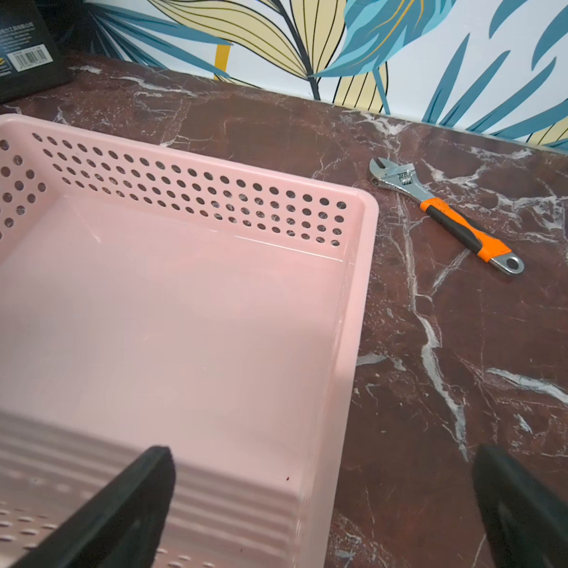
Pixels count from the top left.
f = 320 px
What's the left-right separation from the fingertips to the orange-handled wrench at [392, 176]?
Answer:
To line the gripper up with the orange-handled wrench at [392, 176], it needs to move 3.1 inches to the right.
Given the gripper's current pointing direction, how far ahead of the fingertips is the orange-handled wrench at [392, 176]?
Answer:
The orange-handled wrench at [392, 176] lies ahead of the gripper tips, along the gripper axis, by 12.9 inches.
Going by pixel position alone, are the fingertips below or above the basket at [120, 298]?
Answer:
In the picture, the fingertips are below the basket at [120, 298].
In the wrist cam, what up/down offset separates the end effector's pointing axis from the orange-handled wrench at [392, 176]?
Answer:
To line the gripper up with the orange-handled wrench at [392, 176] in its own frame, it must move 0.8 inches up.
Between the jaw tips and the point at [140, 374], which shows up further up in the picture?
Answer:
In the picture, the point at [140, 374] appears further up.
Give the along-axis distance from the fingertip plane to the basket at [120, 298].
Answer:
The basket at [120, 298] lies ahead of the gripper tips, along the gripper axis, by 7.3 inches.
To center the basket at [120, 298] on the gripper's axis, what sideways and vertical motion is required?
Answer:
The sideways and vertical offset from the gripper's axis to the basket at [120, 298] is 7.2 inches to the left and 2.1 inches down.
